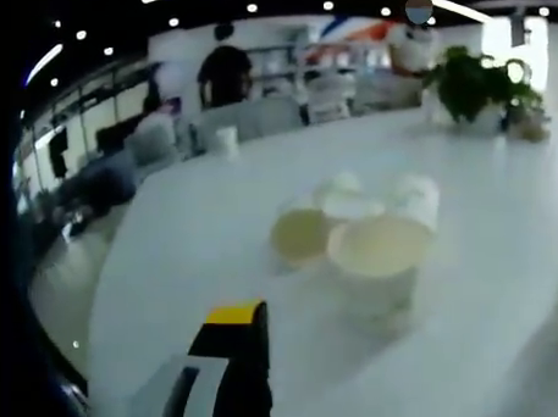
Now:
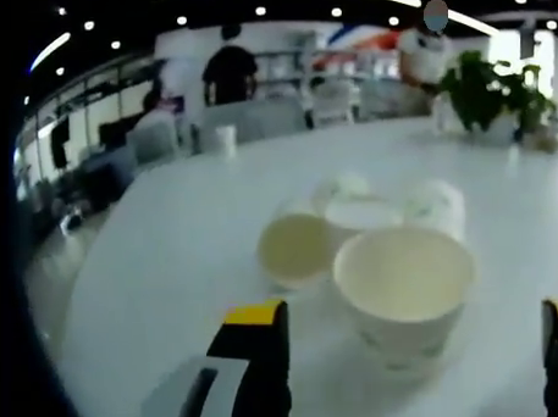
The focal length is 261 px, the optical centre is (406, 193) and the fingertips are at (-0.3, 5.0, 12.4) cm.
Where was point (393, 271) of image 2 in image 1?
[371, 250]
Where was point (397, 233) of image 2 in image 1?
[377, 222]
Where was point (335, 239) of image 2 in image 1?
[329, 228]
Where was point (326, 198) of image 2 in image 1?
[324, 193]
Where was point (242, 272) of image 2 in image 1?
[250, 262]
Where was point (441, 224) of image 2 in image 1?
[415, 213]
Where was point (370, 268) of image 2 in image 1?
[355, 251]
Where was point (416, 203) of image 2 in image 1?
[395, 196]
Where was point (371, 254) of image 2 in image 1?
[356, 239]
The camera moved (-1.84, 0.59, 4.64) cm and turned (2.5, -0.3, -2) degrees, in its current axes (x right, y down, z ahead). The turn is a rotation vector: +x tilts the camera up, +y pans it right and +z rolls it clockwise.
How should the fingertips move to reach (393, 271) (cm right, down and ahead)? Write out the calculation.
Match in image 1: (371, 250)
Lens distortion: small
Without the rotation = (371, 250) rotated by (-2.5, 0.3, 2) degrees = (370, 261)
Parallax in x = 370 - 393 = -23 px
Pixels from centre = 370 - 406 = -36 px
Depth = (focal length × move right - pixels from centre × move ahead) / parallax = (261 × (-1.84) - (-36) × 4.64) / (-23) = (-480.24 - (-167.04)) / (-23) = -313.2 / (-23) = 13.6 cm
Right of the camera = (x - centre x) × depth / focal length = (393 - 406) × 13.6 / 261 = -0.7 cm
Down from the camera = (y - centre y) × depth / focal length = (271 - 193) × 13.6 / 261 = 4.1 cm
From the fingertips = (right, down, depth) - fingertips = (-0.7, 4.1, 13.6) - (-0.3, 5.0, 12.4) = (-0.4, -0.9, 1.2) cm
Between the fingers? maybe
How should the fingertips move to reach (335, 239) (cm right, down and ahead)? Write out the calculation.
Match in image 1: (329, 228)
Lens distortion: small
Without the rotation = (329, 228) rotated by (-2.5, 0.3, 2) degrees = (329, 237)
Parallax in x = 329 - 335 = -6 px, too small to triangulate
Estimated depth ≈ 17.7 cm
Right of the camera ≈ -5.1 cm
Down from the camera ≈ 3.2 cm
From the fingertips = (right, down, depth) - fingertips = (-5.1, 3.2, 17.7) - (-0.3, 5.0, 12.4) = (-4.8, -1.8, 5.3) cm
Between the fingers? no
